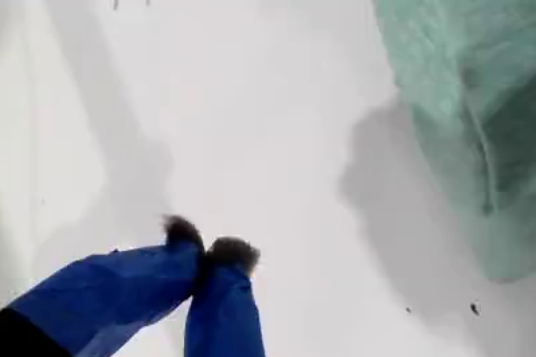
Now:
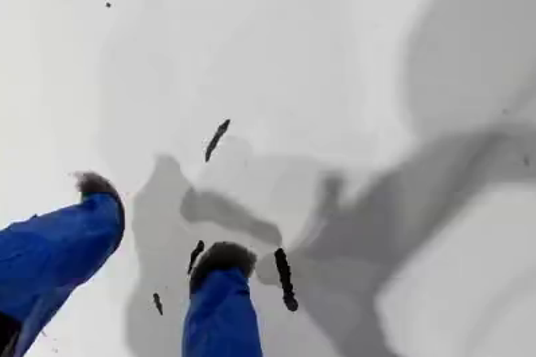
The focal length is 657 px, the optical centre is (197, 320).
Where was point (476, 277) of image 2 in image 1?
out of view
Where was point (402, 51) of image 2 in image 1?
out of view
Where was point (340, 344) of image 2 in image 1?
out of view
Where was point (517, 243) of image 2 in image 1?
out of view
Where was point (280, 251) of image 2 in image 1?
out of view
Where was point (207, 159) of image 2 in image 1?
out of view
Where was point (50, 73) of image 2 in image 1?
out of view
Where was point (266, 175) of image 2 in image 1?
out of view
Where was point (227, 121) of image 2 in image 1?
out of view
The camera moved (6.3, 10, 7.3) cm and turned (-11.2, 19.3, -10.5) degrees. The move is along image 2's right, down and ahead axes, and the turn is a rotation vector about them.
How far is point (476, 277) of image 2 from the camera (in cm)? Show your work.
Match in image 1: out of view, so can't triangulate
Depth ≈ 15.1 cm
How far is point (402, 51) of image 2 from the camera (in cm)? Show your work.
Match in image 1: out of view, so can't triangulate
Depth ≈ 14.5 cm
